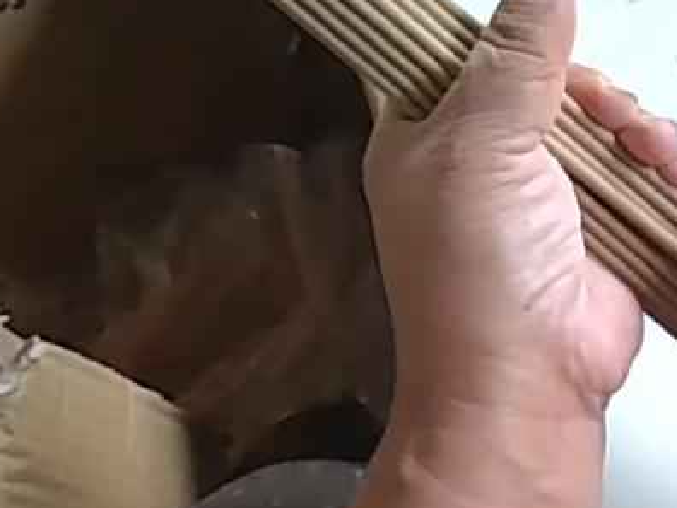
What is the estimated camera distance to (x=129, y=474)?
44.3 centimetres

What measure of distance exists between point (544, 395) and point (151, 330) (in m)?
0.510

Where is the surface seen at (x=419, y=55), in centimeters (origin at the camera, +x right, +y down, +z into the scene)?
(2.0, -4.8, 24.5)

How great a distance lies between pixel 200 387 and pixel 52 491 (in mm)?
285

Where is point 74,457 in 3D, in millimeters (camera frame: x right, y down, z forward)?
(-93, 74, 414)

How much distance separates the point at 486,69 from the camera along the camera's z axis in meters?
0.231

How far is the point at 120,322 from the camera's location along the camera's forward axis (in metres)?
0.715

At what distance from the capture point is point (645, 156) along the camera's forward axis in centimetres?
24.2

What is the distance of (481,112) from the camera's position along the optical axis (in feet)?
0.751

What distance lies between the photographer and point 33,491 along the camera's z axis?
0.395m

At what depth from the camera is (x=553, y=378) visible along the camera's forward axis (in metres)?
0.232

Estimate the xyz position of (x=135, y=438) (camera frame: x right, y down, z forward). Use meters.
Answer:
(-0.078, 0.074, 0.453)

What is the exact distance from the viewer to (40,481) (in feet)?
1.304

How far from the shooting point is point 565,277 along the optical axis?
231mm
